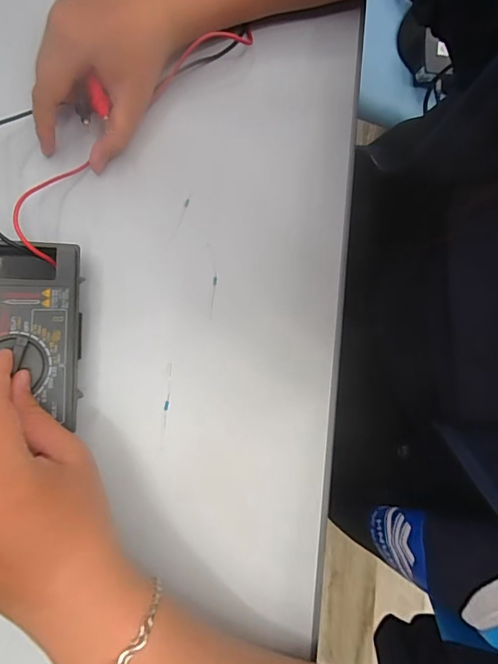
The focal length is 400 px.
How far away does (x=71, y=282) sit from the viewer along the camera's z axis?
9.92 inches

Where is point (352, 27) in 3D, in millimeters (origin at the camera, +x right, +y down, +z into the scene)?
(83, -249, 303)

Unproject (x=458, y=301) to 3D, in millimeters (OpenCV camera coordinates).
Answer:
(135, -24, 283)

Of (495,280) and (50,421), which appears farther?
(495,280)

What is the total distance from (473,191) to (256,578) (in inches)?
11.14

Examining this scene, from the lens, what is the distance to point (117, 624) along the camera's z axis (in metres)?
0.20

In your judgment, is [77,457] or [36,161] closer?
[77,457]

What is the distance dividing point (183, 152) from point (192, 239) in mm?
70

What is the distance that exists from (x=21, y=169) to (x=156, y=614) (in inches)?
11.53

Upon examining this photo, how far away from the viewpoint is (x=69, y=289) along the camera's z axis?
25.1 centimetres

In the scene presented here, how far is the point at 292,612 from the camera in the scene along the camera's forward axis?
30.2cm

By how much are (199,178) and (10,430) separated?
0.692 feet

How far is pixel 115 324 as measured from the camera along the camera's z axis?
0.942 ft

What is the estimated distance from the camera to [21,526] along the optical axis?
0.18m

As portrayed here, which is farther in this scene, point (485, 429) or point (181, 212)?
point (181, 212)

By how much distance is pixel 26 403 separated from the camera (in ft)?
0.73

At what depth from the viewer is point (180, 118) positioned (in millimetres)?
287

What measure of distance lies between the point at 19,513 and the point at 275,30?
1.192 feet

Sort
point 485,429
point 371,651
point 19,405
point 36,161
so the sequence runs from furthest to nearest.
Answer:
point 371,651, point 36,161, point 485,429, point 19,405

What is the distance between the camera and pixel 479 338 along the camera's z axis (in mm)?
267

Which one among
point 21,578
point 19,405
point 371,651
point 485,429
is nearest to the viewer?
point 21,578

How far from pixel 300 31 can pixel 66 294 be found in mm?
280

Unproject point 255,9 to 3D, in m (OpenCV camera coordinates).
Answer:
(0.004, -0.249, 0.276)
